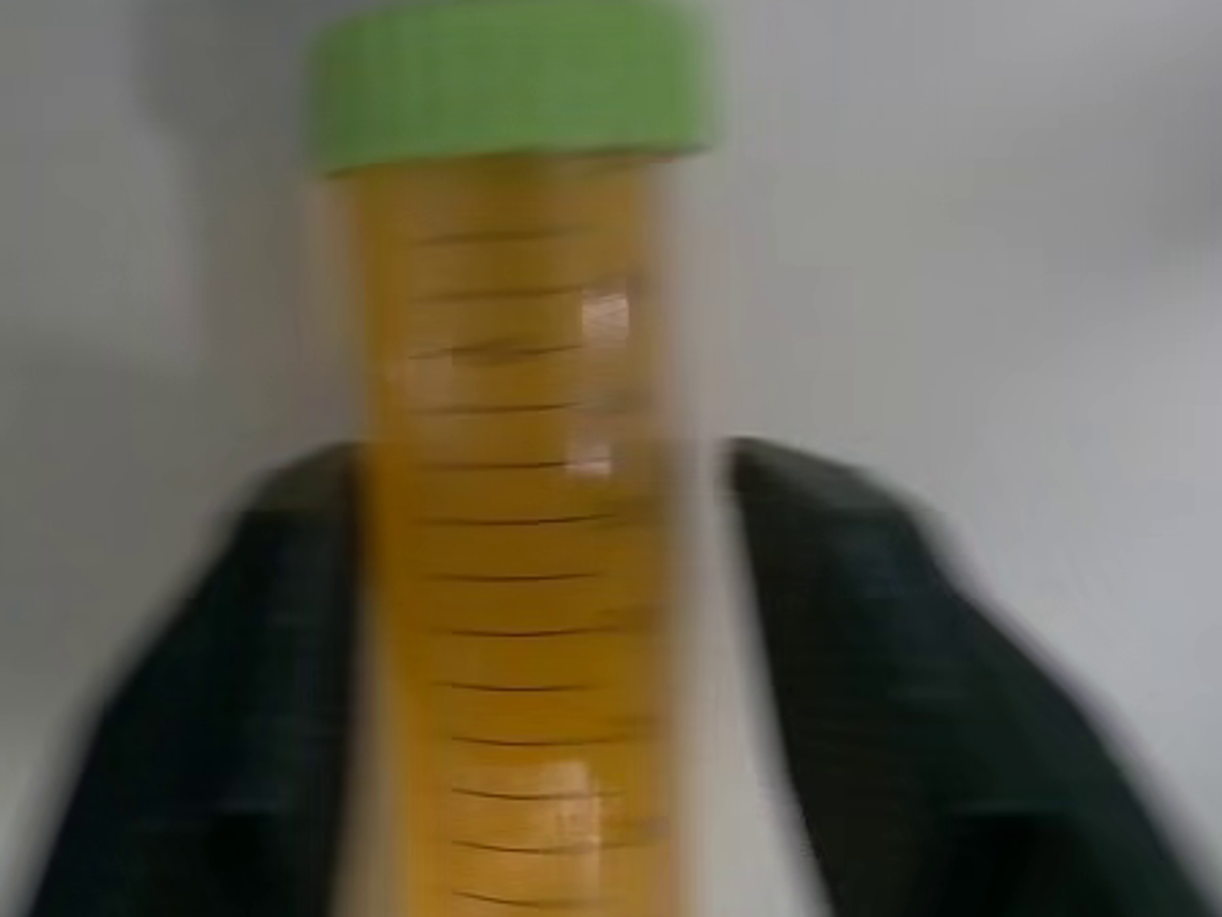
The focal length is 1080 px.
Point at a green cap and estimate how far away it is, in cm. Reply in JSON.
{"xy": [510, 77], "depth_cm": 8.4}
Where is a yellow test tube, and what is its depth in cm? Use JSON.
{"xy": [521, 629], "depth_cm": 9.4}
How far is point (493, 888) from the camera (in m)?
0.10
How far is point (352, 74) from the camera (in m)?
0.09
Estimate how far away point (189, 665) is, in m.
0.07
